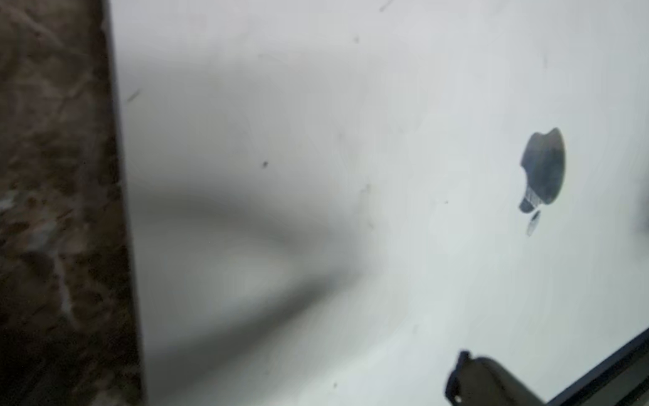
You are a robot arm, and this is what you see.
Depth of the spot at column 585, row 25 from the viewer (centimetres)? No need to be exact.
17 cm
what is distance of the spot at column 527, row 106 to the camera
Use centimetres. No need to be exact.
16 cm
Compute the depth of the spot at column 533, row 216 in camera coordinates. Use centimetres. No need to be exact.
18 cm
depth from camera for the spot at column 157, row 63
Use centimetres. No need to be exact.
8 cm
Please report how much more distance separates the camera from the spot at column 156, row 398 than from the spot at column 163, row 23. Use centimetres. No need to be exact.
2 cm
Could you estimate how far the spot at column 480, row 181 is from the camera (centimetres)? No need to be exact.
15 cm
